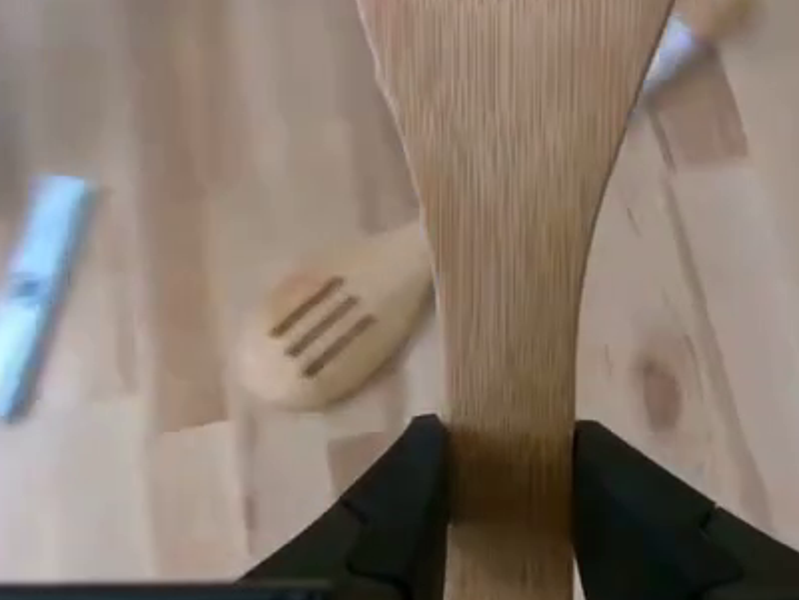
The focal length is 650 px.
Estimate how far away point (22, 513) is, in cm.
30.5
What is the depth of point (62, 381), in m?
0.313
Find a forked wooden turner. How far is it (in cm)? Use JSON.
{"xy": [322, 345], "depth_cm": 29.6}
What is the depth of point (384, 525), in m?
0.070
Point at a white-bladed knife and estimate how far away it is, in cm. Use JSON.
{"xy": [22, 293], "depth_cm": 31.6}
